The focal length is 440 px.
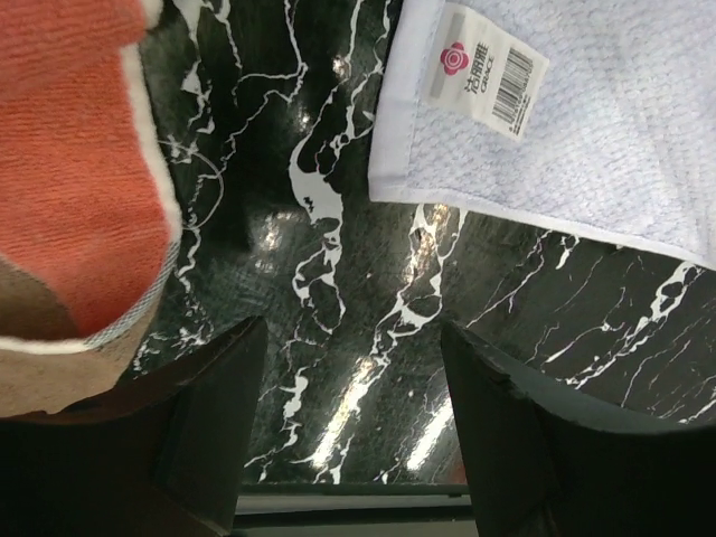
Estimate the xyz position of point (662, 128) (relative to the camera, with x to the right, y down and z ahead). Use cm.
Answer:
(12.6, -6.0, 18.0)

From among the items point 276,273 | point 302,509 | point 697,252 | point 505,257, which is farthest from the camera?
point 302,509

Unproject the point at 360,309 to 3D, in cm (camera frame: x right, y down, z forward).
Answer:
(0.0, 1.7, 19.9)

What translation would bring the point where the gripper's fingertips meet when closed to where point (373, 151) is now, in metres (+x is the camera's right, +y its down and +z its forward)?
(0.007, -0.063, 0.008)

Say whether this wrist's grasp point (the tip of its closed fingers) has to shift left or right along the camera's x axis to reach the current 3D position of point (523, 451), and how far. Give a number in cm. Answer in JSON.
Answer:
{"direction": "right", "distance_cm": 3.1}

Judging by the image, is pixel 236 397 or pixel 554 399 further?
pixel 236 397

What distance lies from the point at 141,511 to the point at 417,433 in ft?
0.70

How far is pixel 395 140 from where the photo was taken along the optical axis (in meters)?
0.16

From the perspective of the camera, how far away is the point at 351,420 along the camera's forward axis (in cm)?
23.9

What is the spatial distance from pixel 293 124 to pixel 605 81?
0.392ft

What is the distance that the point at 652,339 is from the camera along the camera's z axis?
0.27 m

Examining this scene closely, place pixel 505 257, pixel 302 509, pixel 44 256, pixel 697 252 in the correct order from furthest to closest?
pixel 302 509, pixel 697 252, pixel 505 257, pixel 44 256

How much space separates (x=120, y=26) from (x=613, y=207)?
20.2cm

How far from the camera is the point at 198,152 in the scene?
14.5 centimetres

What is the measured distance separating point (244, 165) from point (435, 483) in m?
0.25

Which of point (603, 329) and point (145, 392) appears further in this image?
point (603, 329)

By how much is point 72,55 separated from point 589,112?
0.17m

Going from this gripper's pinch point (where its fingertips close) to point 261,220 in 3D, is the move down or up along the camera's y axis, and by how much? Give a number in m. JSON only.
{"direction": "up", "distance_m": 0.039}

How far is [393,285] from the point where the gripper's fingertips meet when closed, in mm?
52

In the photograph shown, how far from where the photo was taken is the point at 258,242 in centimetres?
16.8

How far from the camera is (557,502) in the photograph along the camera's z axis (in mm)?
66

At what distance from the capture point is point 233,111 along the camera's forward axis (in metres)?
0.14

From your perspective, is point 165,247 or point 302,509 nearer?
point 165,247

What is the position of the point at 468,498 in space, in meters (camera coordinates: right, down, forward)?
(0.081, 0.168, 0.323)

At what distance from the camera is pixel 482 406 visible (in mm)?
102

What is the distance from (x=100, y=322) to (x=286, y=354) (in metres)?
0.08

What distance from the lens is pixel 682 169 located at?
194 mm
